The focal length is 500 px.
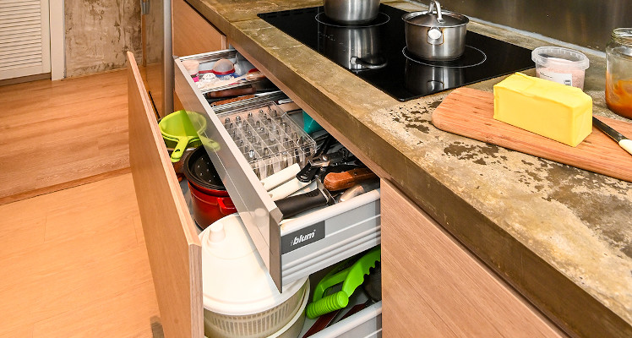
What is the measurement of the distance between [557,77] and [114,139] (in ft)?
8.06

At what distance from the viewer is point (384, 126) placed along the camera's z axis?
804 mm

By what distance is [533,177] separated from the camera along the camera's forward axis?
25.7 inches

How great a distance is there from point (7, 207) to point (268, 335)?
1.76 metres

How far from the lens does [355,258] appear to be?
1.18 meters

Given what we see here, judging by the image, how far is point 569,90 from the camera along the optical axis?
71cm

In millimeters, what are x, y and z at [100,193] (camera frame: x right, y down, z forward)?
(-1004, 116, 2322)

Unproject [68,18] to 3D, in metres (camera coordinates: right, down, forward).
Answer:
(-1.69, -1.03, 3.40)

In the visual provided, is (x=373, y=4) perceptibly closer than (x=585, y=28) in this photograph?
No

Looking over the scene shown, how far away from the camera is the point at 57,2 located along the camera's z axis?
3291 mm

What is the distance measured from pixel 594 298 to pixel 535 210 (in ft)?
0.46

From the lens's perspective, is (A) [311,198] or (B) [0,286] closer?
(A) [311,198]

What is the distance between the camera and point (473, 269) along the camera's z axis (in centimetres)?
64

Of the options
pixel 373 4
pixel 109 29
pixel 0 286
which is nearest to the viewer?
pixel 373 4

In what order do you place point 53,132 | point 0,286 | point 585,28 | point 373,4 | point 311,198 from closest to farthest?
point 311,198, point 585,28, point 373,4, point 0,286, point 53,132

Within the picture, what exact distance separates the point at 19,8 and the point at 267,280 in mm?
3113

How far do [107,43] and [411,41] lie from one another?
3113 mm

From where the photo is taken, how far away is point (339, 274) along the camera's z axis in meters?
1.09

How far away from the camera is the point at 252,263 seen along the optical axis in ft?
3.35

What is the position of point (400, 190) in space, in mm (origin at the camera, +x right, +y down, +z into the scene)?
(133, 34, 788)

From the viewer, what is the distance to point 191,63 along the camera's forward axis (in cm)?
150

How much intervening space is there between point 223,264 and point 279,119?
1.36 ft

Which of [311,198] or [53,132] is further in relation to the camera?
[53,132]
